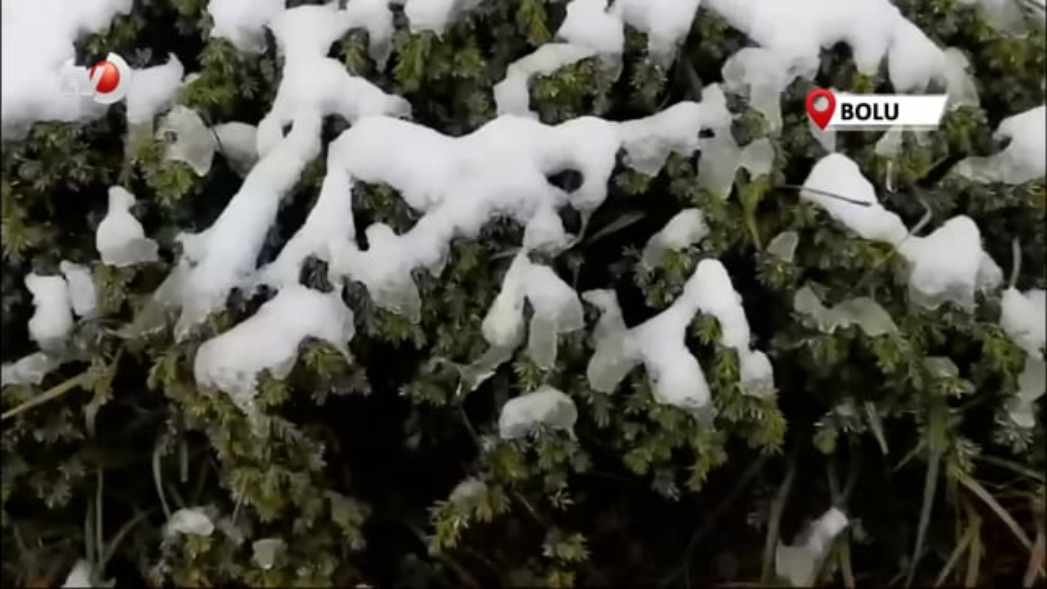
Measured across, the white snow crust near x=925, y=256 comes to 0.05m.
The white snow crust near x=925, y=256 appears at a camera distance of 1.45m.
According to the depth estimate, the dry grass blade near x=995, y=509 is 1.49m from the camera.
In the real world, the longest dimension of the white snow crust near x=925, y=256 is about 0.15m.
